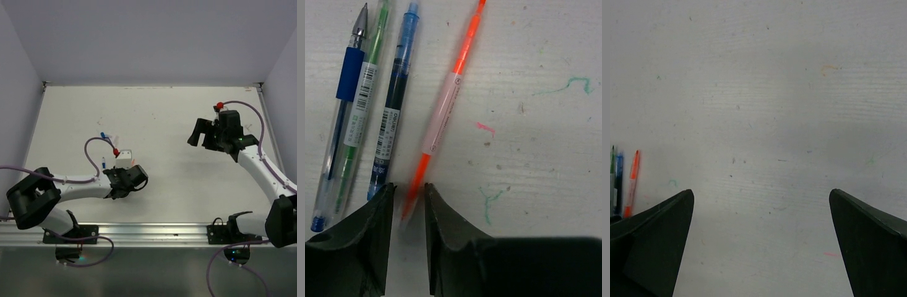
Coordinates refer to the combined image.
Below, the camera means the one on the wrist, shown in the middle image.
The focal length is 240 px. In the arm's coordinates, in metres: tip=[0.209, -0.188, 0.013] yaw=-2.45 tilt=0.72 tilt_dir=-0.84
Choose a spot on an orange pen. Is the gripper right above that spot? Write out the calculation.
Orange pen: pixel (444, 99)
Spot straight below the gripper: (412, 189)
Error right in the image ≈ 0.019 m
Error up in the image ≈ 0.056 m
Image right, in the arm's axes = (cos(yaw), sin(yaw)) = (cos(-2.45), sin(-2.45)) = (-0.770, -0.638)
Image up, in the arm's axes = (-sin(yaw), cos(yaw)) = (0.638, -0.770)
Move = error right · image right + error up · image up = 0.019 · (-0.770, -0.638) + 0.056 · (0.638, -0.770) = (0.021, -0.055) m
New position = tip + move = (0.209, -0.188) + (0.021, -0.055) = (0.230, -0.243) m
Distance to move = √(0.021² + (-0.055)²) = 0.059 m
Lined up (within 0.02 m)? 0.059 ≥ 0.02, so no
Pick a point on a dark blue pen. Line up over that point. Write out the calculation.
Dark blue pen: pixel (394, 99)
Spot straight below the gripper: (412, 189)
Error right in the image ≈ -0.009 m
Error up in the image ≈ 0.055 m
Image right, in the arm's axes = (cos(yaw), sin(yaw)) = (cos(-2.45), sin(-2.45)) = (-0.770, -0.638)
Image up, in the arm's axes = (-sin(yaw), cos(yaw)) = (0.638, -0.770)
Move = error right · image right + error up · image up = -0.009 · (-0.770, -0.638) + 0.055 · (0.638, -0.770) = (0.042, -0.037) m
New position = tip + move = (0.209, -0.188) + (0.042, -0.037) = (0.251, -0.225) m
Distance to move = √(0.042² + (-0.037)²) = 0.056 m
Lined up to begin with (within 0.02 m)? 0.056 ≥ 0.02, so no
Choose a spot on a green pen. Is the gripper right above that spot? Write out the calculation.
Green pen: pixel (363, 93)
Spot straight below the gripper: (412, 189)
Error right in the image ≈ -0.027 m
Error up in the image ≈ 0.058 m
Image right, in the arm's axes = (cos(yaw), sin(yaw)) = (cos(-2.45), sin(-2.45)) = (-0.770, -0.638)
Image up, in the arm's axes = (-sin(yaw), cos(yaw)) = (0.638, -0.770)
Move = error right · image right + error up · image up = -0.027 · (-0.770, -0.638) + 0.058 · (0.638, -0.770) = (0.058, -0.027) m
New position = tip + move = (0.209, -0.188) + (0.058, -0.027) = (0.267, -0.215) m
Distance to move = √(0.058² + (-0.027)²) = 0.064 m
Lined up (within 0.02 m)? 0.064 ≥ 0.02, so no
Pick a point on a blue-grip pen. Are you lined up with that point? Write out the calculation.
Blue-grip pen: pixel (342, 118)
Spot straight below the gripper: (412, 189)
Error right in the image ≈ -0.040 m
Error up in the image ≈ 0.044 m
Image right, in the arm's axes = (cos(yaw), sin(yaw)) = (cos(-2.45), sin(-2.45)) = (-0.770, -0.638)
Image up, in the arm's axes = (-sin(yaw), cos(yaw)) = (0.638, -0.770)
Move = error right · image right + error up · image up = -0.040 · (-0.770, -0.638) + 0.044 · (0.638, -0.770) = (0.059, -0.008) m
New position = tip + move = (0.209, -0.188) + (0.059, -0.008) = (0.268, -0.196) m
Distance to move = √(0.059² + (-0.008)²) = 0.060 m
Lined up (within 0.02 m)? 0.060 ≥ 0.02, so no
